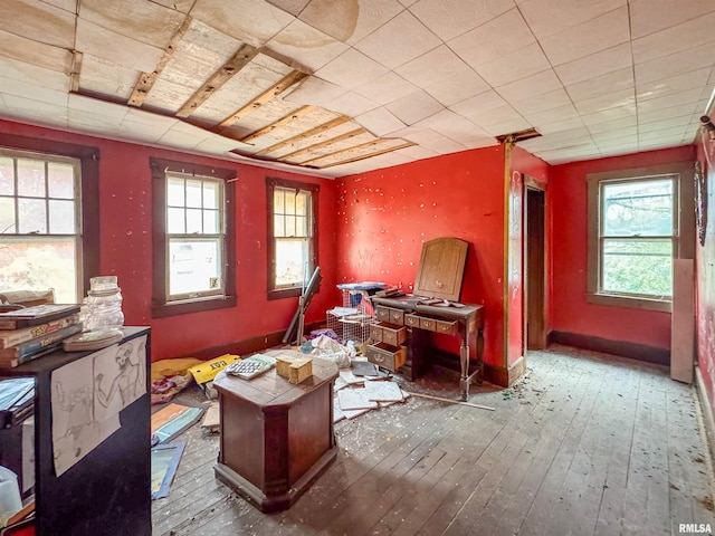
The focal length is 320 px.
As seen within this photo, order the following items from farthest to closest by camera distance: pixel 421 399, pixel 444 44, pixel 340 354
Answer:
1. pixel 340 354
2. pixel 421 399
3. pixel 444 44

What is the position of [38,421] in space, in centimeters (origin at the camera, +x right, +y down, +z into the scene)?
(-91, 44, 90)

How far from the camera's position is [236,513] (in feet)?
5.74

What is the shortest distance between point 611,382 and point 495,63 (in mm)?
3385

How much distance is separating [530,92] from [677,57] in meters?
0.73

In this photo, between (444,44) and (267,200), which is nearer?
(444,44)

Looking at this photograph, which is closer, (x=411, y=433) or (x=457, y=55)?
(x=457, y=55)

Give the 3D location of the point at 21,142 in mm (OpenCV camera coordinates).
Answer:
(-2809, -1052, 2654)

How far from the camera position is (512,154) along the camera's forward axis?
3297 millimetres

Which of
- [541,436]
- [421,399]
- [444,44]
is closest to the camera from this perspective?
[444,44]

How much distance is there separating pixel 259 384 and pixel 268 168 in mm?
3233

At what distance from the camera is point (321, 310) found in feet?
16.8

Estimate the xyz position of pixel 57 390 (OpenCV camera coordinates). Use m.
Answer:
(-0.91, 0.37, 0.96)

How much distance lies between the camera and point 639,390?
3146 millimetres

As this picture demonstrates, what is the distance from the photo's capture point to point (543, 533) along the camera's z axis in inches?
63.6

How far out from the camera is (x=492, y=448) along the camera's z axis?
90.7 inches

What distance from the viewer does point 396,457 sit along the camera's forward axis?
220 cm

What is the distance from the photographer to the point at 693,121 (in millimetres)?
2732

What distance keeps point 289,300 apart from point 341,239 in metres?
1.29

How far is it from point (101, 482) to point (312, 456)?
44.6 inches

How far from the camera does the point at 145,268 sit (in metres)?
3.39

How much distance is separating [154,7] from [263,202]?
2924mm

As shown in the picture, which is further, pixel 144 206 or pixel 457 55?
pixel 144 206
